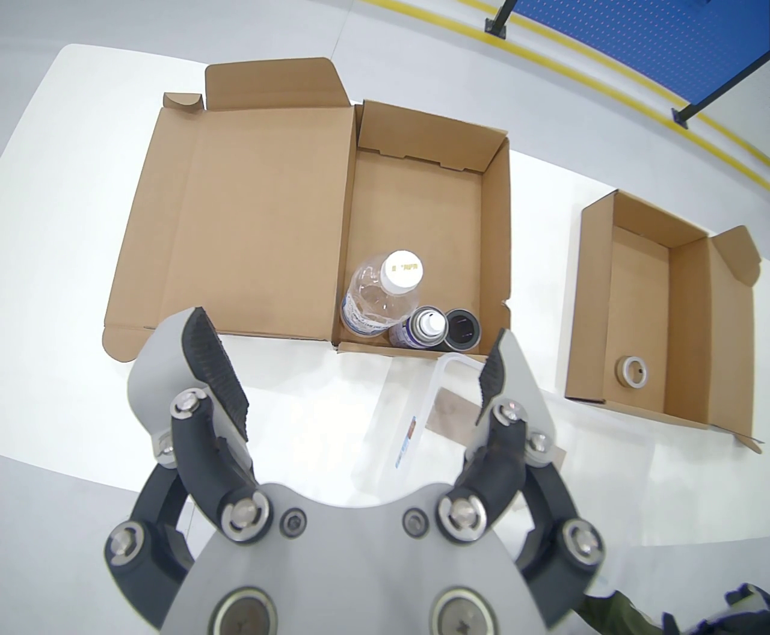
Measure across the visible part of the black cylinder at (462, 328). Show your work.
True size ≈ 5.0 cm
Edge pixels: (458, 351), (466, 310)
Size in the image = √((466 - 458)² + (351 - 310)²) = 42 px
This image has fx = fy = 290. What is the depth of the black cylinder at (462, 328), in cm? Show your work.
Distance = focal length × true size / size in the image = 290 × 5.0 / 42 = 34.5 cm
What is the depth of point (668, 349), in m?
0.462
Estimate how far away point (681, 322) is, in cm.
45.3
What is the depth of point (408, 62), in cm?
146.5
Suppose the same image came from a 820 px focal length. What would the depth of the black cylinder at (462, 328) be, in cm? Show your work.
Distance = focal length × true size / size in the image = 820 × 5.0 / 42 = 97.6 cm
